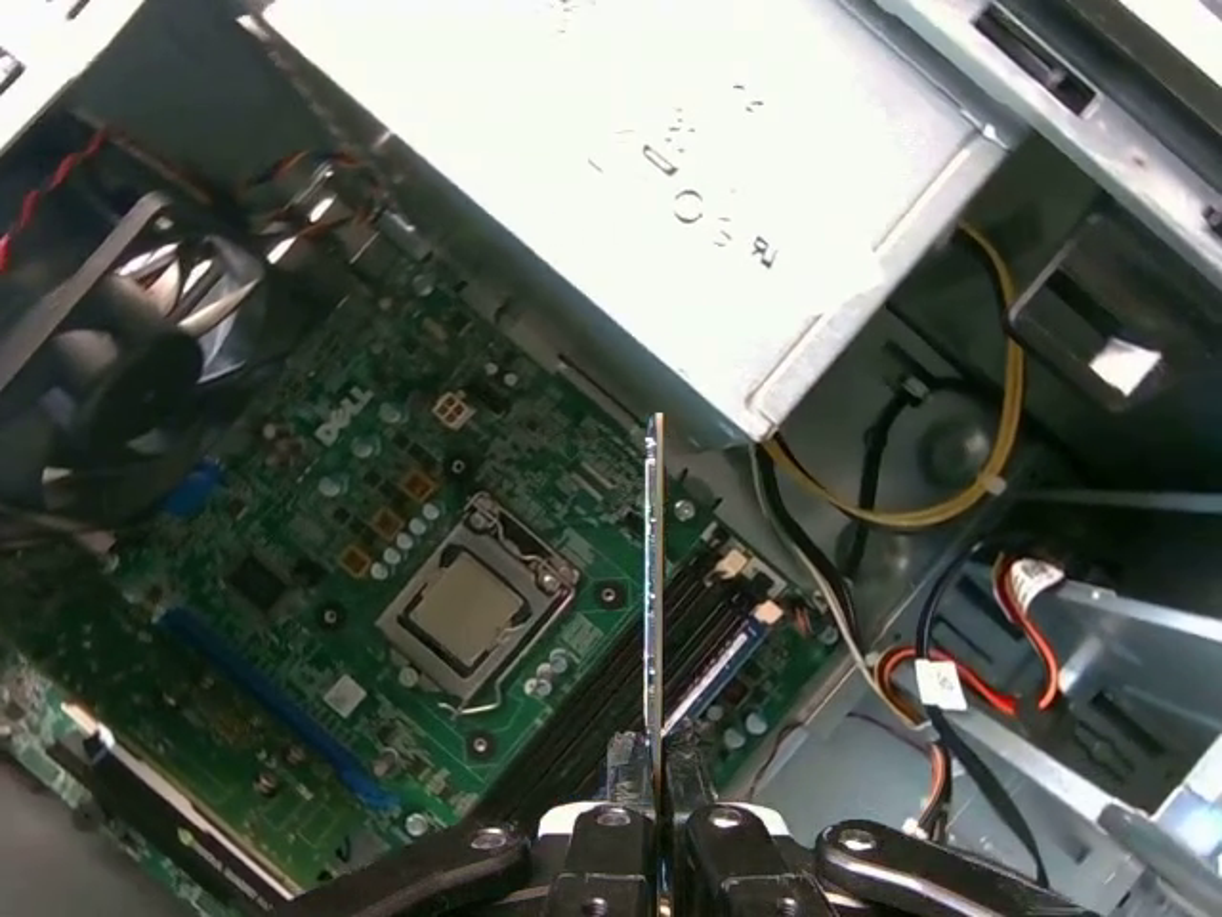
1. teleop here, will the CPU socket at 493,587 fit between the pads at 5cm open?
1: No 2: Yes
1
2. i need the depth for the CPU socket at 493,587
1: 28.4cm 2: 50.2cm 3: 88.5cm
1
